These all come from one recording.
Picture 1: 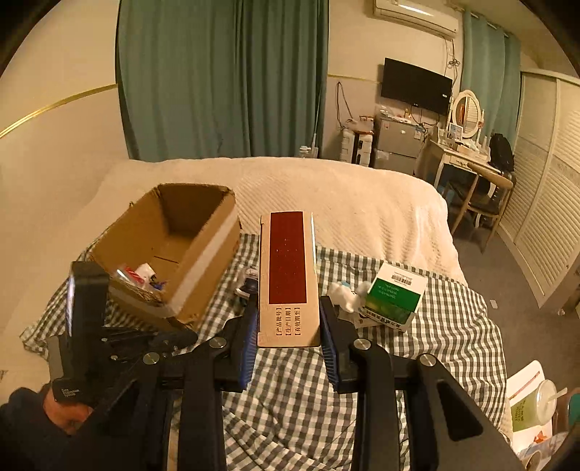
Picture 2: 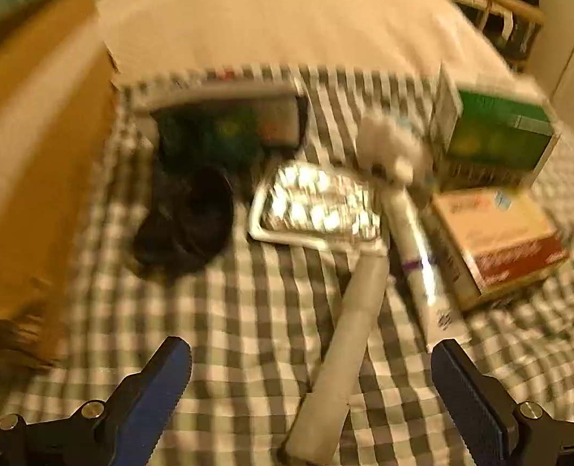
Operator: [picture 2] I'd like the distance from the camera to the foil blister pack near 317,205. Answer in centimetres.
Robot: 21 cm
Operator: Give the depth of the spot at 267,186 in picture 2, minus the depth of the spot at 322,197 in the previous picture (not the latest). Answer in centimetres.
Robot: -35 cm
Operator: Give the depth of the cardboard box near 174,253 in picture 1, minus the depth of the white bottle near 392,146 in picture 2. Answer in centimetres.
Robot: 25 cm
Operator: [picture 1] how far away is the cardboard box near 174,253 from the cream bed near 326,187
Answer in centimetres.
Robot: 42 cm
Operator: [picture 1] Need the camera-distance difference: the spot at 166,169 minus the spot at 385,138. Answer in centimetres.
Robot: -86 cm
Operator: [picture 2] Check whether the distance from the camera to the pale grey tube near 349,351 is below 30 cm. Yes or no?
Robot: Yes
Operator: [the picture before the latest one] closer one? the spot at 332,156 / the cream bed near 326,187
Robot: The cream bed near 326,187
